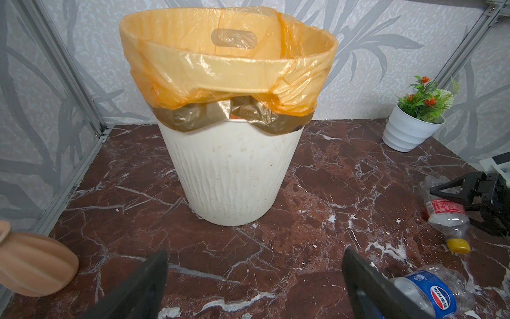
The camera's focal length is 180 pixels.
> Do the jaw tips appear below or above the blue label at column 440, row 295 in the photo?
above
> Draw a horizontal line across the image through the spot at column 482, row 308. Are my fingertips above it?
yes
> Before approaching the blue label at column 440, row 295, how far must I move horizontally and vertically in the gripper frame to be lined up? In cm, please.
right by 27.2, then down by 19.4
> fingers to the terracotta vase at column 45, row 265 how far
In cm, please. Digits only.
31.6
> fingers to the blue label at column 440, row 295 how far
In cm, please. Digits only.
34.4
